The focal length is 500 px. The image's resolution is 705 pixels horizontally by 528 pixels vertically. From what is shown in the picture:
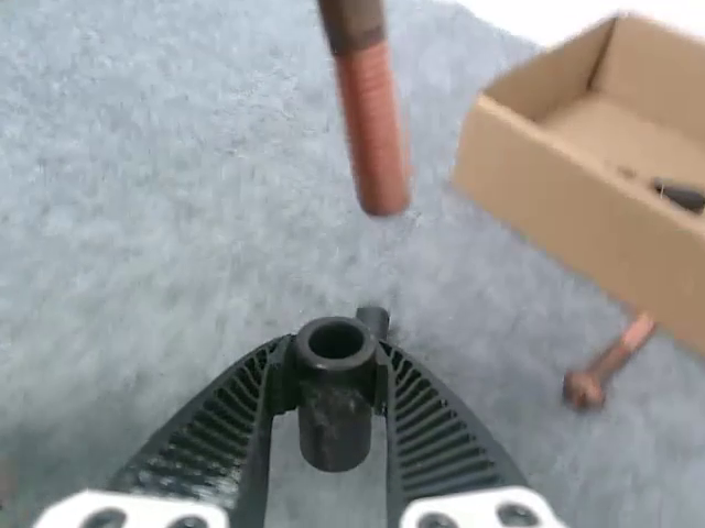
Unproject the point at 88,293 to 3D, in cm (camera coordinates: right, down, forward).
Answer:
(-14.8, 1.6, 26.9)

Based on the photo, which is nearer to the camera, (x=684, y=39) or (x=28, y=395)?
(x=28, y=395)

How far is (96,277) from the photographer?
0.28 metres

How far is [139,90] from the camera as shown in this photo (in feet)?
1.26

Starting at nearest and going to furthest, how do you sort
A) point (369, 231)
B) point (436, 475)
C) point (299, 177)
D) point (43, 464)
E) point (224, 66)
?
point (436, 475) < point (43, 464) < point (369, 231) < point (299, 177) < point (224, 66)

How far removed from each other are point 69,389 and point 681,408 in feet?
0.98

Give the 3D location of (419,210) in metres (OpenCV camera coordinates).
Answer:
(0.037, -0.035, 0.325)

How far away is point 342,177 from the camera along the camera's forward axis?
339 millimetres

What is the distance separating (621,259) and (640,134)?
0.545 feet

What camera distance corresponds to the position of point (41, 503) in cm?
20.6

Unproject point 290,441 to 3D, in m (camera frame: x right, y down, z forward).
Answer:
(-0.034, 0.082, 0.229)

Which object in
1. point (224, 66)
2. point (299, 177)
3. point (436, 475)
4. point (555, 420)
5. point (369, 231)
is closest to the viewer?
point (436, 475)

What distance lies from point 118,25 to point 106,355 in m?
0.34

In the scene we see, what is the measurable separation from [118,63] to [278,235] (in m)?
0.23

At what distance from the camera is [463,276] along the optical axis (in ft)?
0.96

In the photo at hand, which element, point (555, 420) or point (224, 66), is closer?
point (555, 420)

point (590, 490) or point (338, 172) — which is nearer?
point (590, 490)

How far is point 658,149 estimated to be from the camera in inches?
14.73

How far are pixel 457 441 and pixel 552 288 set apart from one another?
0.22 metres

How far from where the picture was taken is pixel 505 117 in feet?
0.92

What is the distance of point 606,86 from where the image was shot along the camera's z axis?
1.331 ft

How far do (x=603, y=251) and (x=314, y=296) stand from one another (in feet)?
0.53

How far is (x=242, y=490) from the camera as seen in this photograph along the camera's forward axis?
8.1 centimetres
